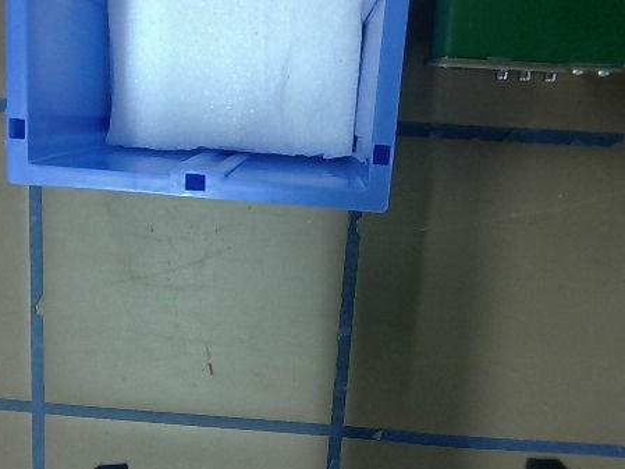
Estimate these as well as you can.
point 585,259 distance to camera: 49 centimeters.
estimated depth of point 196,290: 49 centimeters.
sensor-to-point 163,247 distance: 48 centimeters.
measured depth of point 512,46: 39 centimeters.
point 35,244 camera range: 48 centimeters.
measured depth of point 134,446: 51 centimeters.
